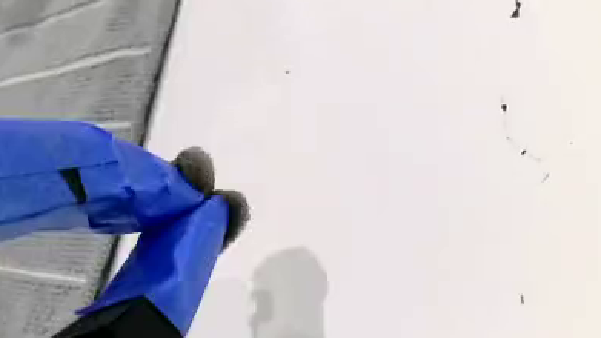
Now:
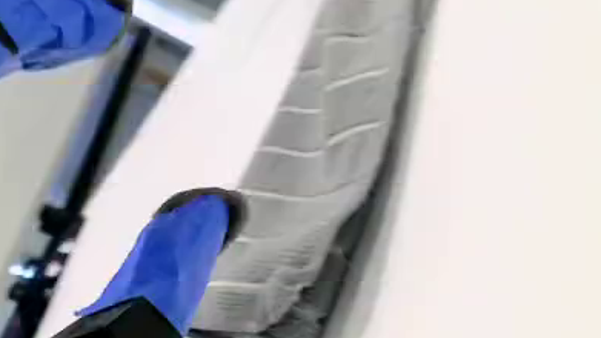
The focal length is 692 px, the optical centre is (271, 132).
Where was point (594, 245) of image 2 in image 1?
[210, 136]
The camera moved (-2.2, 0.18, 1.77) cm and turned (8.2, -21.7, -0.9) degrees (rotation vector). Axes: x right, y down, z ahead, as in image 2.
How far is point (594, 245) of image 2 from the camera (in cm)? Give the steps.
In image 1: (210, 136)
Lens distortion: small
Corrected for the turn = (210, 136) rotated by (-8.2, 21.7, 0.9) degrees = (479, 240)
Parallax in x = 479 - 594 = -115 px
Pixels from centre = 479 - 271 = 208 px
Depth = (focal length × move right - pixels from centre × move ahead) / parallax = (692 × (-2.2) - 208 × 1.77) / (-115) = (-1522.4 - 368.16) / (-115) = -1890.56 / (-115) = 16.4 cm
